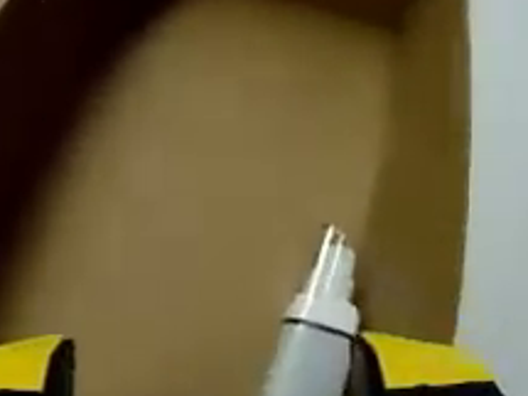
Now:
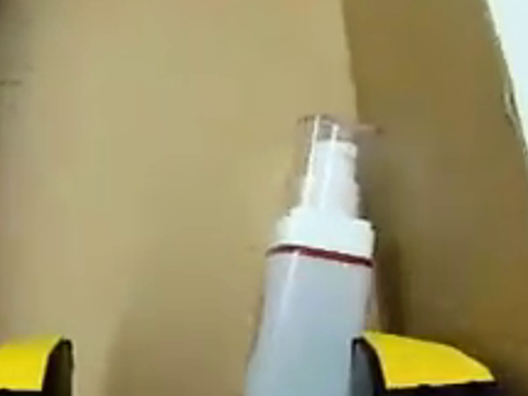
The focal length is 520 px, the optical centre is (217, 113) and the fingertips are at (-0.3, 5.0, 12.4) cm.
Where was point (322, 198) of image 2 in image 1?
[326, 286]
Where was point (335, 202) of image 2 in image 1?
[335, 291]
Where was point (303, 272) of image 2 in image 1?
[304, 340]
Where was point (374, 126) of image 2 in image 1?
[378, 247]
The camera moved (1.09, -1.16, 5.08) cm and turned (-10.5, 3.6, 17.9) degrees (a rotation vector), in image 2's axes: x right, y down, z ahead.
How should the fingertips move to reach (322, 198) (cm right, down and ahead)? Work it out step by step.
In image 1: (326, 286)
Lens distortion: too large to triangulate
Estimated depth ≈ 13.4 cm
Right of the camera = (x - centre x) × depth / focal length = (322 - 217) × 13.4 / 520 = 2.7 cm
Down from the camera = (y - centre y) × depth / focal length = (198 - 113) × 13.4 / 520 = 2.2 cm
Offset = (right, down, depth) - fingertips = (2.7, 2.2, 13.4) - (-0.3, 5.0, 12.4) = (3.0, -2.8, 1.0) cm
Would the fingertips close on that exact spot? no
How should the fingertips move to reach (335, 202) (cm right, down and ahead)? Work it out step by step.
In image 1: (335, 291)
Lens distortion: too large to triangulate
Estimated depth ≈ 13.3 cm
Right of the camera = (x - centre x) × depth / focal length = (335 - 217) × 13.3 / 520 = 3.0 cm
Down from the camera = (y - centre y) × depth / focal length = (202 - 113) × 13.3 / 520 = 2.3 cm
Offset = (right, down, depth) - fingertips = (3.0, 2.3, 13.3) - (-0.3, 5.0, 12.4) = (3.3, -2.7, 0.9) cm
Would the fingertips close on that exact spot? no
